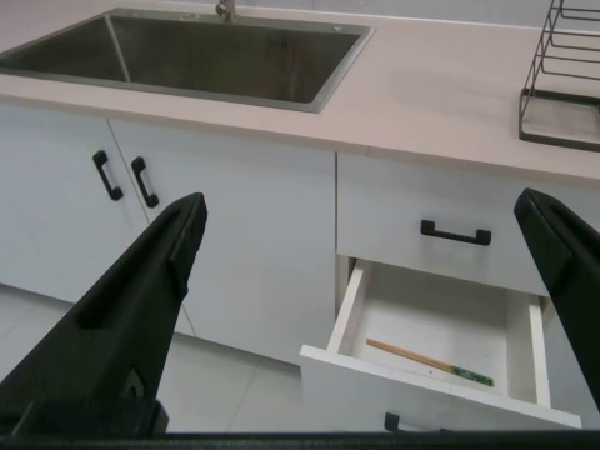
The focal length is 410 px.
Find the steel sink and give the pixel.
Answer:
(149, 84)

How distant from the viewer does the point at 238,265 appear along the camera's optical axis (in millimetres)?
817

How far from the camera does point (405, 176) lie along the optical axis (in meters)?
0.562

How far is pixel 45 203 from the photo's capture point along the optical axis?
89.8 cm

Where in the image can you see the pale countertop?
(436,88)

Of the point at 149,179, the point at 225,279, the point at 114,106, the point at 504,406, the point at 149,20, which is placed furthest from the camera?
the point at 149,20

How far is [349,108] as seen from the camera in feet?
2.019

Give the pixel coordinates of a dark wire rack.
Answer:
(574, 75)

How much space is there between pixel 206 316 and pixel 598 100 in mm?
874

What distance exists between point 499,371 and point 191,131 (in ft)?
2.163

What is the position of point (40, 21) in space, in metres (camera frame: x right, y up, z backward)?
(-0.602, 0.474, -1.026)

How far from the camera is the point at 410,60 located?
2.507 ft

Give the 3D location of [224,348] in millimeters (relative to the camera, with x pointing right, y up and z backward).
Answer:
(-204, -339, -1141)

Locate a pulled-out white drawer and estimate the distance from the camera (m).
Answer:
[343, 319], 0.661 m

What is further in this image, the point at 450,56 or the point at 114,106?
the point at 450,56

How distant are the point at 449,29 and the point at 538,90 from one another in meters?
0.352

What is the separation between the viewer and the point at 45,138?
763 mm

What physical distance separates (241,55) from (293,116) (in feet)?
1.534

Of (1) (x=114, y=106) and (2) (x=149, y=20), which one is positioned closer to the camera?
(1) (x=114, y=106)

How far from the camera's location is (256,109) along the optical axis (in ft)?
2.050

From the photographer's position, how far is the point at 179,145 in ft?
2.175
